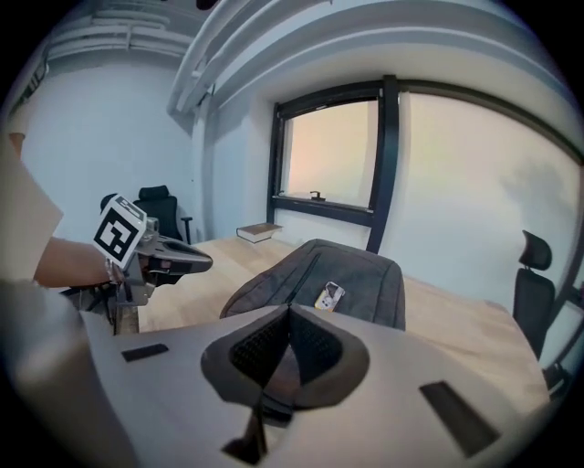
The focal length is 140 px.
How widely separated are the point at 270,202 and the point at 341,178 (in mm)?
627

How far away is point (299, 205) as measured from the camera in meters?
1.043

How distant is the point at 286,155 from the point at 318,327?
123.8 cm

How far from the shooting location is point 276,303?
0.869ft

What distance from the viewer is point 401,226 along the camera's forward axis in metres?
0.651

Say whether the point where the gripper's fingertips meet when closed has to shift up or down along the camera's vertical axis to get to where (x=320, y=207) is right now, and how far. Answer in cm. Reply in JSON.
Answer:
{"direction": "up", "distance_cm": 25.2}

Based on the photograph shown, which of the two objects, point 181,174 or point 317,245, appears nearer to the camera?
point 317,245

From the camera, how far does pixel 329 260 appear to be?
1.139 ft

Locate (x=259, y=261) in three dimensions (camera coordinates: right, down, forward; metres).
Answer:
(-0.116, 0.092, 0.491)

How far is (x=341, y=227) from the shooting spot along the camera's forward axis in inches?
34.96

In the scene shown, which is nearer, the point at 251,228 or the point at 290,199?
the point at 251,228

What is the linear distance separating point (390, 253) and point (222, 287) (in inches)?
34.22

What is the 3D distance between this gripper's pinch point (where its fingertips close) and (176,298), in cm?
34.2

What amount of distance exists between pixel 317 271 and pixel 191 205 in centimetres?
175.0

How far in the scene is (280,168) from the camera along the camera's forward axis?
3.612ft

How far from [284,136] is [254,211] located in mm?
685

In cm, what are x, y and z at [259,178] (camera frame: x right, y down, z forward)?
(-26.0, -47.3, 106.3)

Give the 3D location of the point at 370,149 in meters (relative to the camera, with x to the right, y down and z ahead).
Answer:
(0.472, -0.524, 0.683)

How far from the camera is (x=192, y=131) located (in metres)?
1.191

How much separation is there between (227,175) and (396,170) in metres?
1.289

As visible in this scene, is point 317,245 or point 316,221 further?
point 316,221

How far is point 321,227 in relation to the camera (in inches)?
38.79

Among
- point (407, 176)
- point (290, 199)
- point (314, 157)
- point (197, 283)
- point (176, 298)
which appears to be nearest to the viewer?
point (176, 298)

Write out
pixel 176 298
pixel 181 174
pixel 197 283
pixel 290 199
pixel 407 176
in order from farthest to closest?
pixel 181 174, pixel 290 199, pixel 407 176, pixel 197 283, pixel 176 298

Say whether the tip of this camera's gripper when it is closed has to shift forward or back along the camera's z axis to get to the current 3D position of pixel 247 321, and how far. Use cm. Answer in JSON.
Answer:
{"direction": "back", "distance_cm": 2.9}

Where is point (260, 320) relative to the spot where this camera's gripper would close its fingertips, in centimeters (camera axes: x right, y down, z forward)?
(-1.3, 0.1, -2.6)

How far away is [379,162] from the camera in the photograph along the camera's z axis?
2.017 feet
